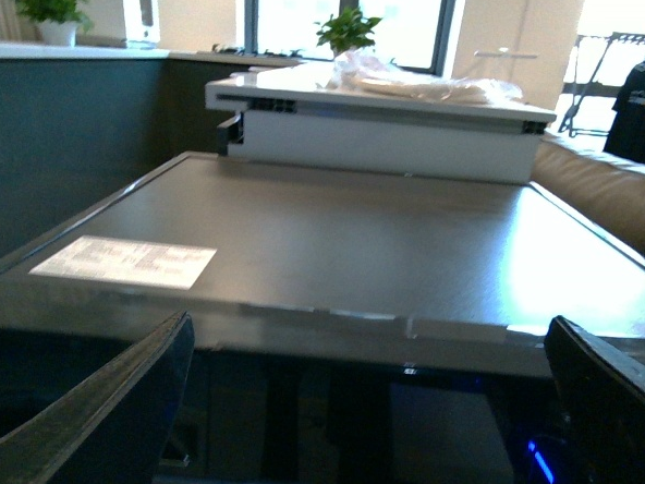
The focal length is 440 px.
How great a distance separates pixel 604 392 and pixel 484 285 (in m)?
0.285

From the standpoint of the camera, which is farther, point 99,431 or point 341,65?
point 341,65

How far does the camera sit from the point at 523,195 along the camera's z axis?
2.090 feet

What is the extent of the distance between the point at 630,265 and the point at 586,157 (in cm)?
52.2

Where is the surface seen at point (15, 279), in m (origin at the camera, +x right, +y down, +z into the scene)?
(-0.209, 0.026, 0.294)

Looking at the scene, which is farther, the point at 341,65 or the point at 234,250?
the point at 341,65

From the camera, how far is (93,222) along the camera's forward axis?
397 millimetres

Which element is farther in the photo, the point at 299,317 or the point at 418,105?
the point at 418,105

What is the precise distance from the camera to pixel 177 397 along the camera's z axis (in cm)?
9.2

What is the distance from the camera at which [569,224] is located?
52.7 centimetres

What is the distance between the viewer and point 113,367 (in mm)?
77

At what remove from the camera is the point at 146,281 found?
0.308 m

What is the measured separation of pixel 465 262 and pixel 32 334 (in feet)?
1.096

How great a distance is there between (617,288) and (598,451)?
0.349 m

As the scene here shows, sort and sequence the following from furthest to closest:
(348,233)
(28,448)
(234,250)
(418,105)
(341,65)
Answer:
(341,65) > (418,105) > (348,233) > (234,250) > (28,448)

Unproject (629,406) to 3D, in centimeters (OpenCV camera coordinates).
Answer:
(5.4, 2.9, 7.5)

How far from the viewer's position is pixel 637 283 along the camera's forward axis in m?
0.380

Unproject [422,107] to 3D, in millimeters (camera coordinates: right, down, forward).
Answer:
(154, -207, 669)

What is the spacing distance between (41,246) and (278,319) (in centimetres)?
20.8

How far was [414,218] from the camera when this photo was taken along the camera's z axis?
0.502 meters

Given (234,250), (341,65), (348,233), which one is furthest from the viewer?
(341,65)

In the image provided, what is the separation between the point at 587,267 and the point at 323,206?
0.927 ft

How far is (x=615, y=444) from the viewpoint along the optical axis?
0.257 feet
